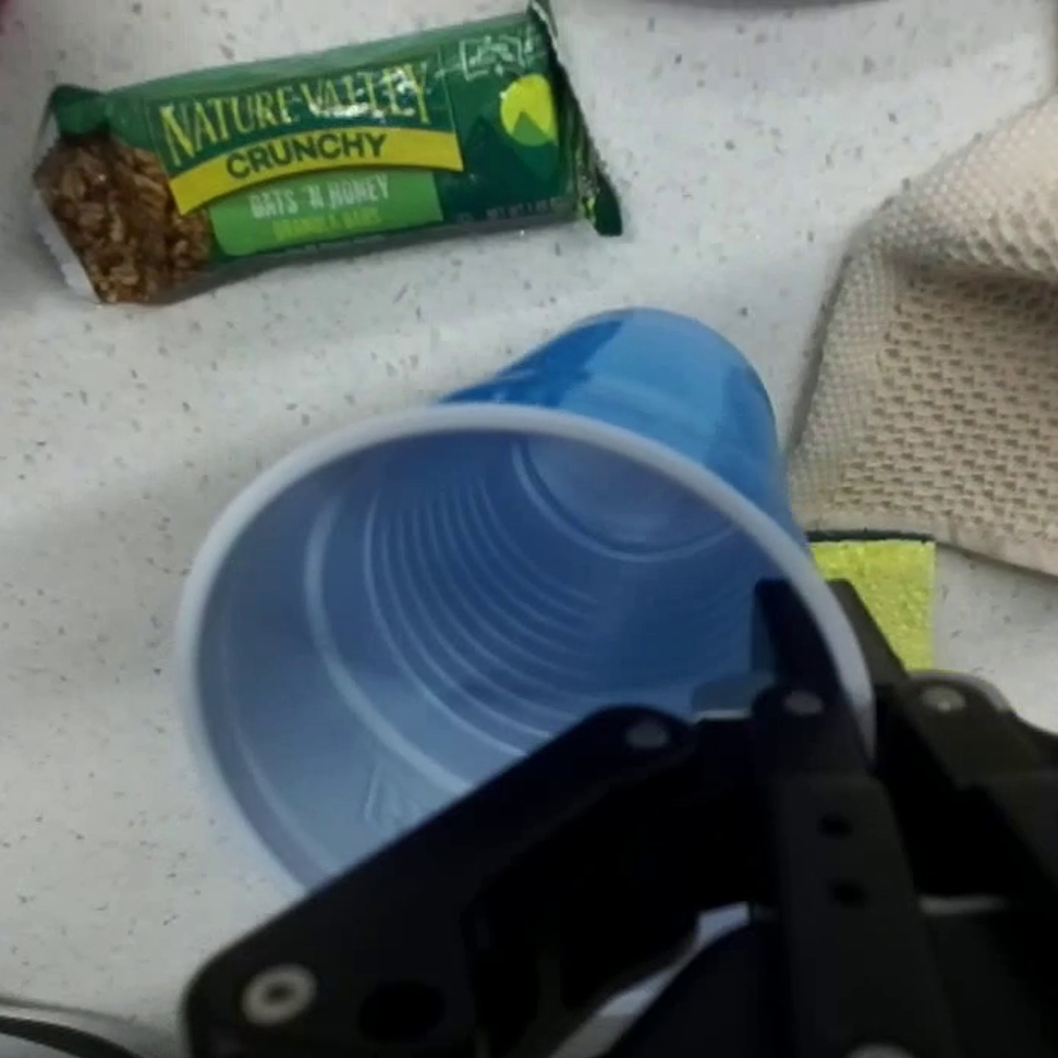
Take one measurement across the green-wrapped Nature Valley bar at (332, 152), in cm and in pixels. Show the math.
True size ≈ 12.6 cm
Endpoints: (39, 196), (581, 116)
Size in pixels = √((581 - 39)² + (196 - 116)²) = 548 px
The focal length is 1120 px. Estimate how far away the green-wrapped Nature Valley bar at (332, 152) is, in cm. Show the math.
Depth = focal length · true size / size in pixels = 1120 · 12.6 / 548 = 25.8 cm
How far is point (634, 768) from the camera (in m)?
0.114
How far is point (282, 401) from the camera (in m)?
0.296
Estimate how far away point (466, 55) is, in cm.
24.1
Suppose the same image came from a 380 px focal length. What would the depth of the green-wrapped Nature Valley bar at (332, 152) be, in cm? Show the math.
Depth = focal length · true size / size in pixels = 380 · 12.6 / 548 = 8.7 cm
